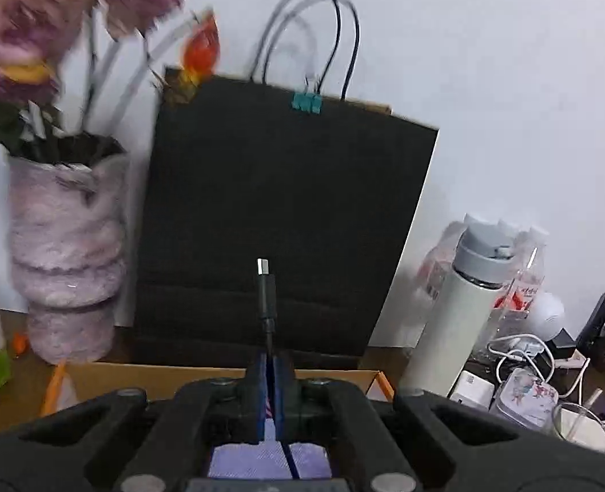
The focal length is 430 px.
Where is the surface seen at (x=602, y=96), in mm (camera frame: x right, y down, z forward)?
(459, -226, 502)

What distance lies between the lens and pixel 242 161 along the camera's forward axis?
1.206 feet

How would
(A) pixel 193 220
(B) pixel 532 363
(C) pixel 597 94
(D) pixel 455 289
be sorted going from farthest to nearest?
1. (B) pixel 532 363
2. (C) pixel 597 94
3. (D) pixel 455 289
4. (A) pixel 193 220

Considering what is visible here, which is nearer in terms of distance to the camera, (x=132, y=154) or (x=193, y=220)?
(x=193, y=220)

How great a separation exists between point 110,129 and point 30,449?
43.0 centimetres

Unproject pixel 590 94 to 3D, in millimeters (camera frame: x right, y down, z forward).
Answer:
(429, -223, 498)

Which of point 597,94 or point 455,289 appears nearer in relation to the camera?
point 455,289

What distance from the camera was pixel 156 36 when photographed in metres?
0.389

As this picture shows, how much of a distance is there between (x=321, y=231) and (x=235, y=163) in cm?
10.3

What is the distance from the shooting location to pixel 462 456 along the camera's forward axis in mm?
64

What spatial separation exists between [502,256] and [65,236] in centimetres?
42.1

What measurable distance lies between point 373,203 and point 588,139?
0.414 meters

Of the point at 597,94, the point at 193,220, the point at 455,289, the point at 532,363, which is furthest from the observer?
the point at 532,363

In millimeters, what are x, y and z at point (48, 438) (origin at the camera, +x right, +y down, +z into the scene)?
(-50, 38, 68)

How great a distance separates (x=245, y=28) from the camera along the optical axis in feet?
1.324

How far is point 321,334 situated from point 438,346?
5.24 inches

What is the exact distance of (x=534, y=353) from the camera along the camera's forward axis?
623 mm

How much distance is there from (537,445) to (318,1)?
0.450m

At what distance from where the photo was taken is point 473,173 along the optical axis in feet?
1.722

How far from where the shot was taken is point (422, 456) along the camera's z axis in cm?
7.5

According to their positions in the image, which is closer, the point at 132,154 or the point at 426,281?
the point at 132,154

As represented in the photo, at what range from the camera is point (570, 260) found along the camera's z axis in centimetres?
62.8

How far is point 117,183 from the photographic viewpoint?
367 millimetres
